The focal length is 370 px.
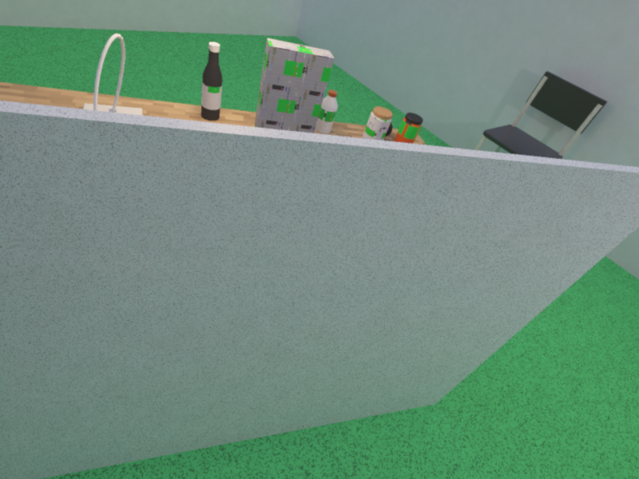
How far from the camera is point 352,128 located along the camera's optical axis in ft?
4.766

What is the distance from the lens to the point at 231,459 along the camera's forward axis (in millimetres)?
1174

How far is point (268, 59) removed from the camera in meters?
1.082

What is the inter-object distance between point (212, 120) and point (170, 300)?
802 millimetres

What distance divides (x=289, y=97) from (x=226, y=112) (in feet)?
0.838

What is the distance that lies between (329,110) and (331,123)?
0.054 metres

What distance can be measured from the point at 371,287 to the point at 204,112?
2.780 ft

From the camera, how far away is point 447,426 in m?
1.434

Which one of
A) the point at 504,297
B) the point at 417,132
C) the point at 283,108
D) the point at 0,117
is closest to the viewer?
the point at 0,117

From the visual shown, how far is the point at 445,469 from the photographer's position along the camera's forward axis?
1318 millimetres

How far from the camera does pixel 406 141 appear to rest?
4.416 feet

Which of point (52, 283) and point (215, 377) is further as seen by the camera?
point (215, 377)

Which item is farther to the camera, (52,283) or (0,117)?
(52,283)

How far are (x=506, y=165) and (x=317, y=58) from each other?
0.745 metres

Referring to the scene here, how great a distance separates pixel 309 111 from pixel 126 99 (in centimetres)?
58.8

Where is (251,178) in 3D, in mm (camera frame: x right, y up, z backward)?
(-87, 78, -473)

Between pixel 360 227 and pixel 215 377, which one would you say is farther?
pixel 215 377

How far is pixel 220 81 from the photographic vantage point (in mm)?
1152

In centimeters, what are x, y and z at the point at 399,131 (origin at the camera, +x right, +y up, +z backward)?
(29.1, 39.2, -134.5)

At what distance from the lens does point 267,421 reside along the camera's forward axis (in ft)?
3.751

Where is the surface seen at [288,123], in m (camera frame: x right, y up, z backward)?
(-0.103, 0.389, -1.242)

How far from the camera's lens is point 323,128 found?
1354 mm

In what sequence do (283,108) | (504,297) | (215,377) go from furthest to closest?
(283,108), (504,297), (215,377)
